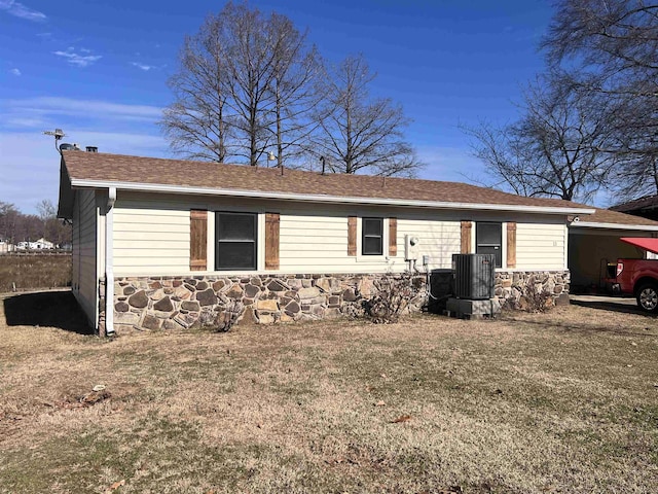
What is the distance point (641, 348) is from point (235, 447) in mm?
6761

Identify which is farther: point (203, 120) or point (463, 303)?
point (203, 120)

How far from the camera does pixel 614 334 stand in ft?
28.5

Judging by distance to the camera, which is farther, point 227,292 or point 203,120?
point 203,120

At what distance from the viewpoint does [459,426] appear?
414 centimetres

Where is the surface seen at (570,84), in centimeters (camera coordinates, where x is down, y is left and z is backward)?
(-579, -862, -1720)

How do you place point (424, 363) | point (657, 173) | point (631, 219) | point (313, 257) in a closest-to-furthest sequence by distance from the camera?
1. point (424, 363)
2. point (313, 257)
3. point (631, 219)
4. point (657, 173)

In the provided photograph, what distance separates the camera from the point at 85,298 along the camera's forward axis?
1046 cm

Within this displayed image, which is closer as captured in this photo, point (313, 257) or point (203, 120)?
point (313, 257)

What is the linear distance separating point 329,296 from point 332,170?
16.6 metres

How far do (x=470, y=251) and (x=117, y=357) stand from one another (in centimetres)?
817

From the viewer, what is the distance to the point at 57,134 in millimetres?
12312

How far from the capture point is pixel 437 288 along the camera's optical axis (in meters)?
11.4

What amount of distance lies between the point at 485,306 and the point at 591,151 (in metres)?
12.5

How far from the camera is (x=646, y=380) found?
5.68m

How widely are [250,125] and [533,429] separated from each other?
22.2 metres

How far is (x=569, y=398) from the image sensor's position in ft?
16.2

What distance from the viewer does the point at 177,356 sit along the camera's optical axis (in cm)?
677

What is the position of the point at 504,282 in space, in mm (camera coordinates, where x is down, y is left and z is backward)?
(878, -4341, -11914)

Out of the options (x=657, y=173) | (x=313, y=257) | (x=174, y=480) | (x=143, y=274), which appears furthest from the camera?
(x=657, y=173)

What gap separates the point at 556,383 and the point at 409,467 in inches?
115

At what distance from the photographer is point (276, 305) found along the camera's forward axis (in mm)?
9648

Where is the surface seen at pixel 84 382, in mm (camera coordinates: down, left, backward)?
(1532, 2767, -5453)
